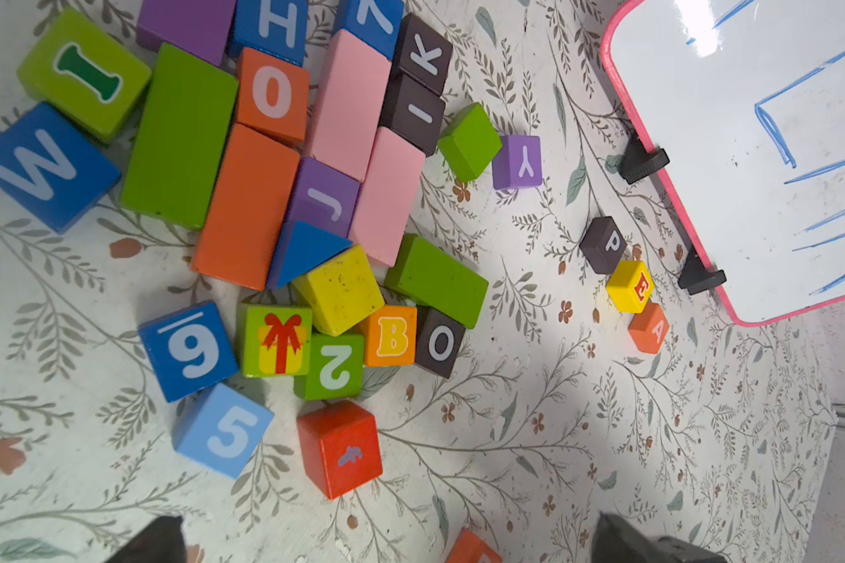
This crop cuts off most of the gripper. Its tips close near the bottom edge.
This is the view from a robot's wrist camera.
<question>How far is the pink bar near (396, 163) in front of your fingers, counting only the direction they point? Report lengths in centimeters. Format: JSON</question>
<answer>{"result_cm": 16.2}</answer>
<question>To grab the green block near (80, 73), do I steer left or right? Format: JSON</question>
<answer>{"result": "left"}</answer>
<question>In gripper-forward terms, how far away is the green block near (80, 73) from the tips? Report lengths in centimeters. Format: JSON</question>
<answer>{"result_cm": 9.8}</answer>
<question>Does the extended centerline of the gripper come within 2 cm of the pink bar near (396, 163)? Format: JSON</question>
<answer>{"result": false}</answer>
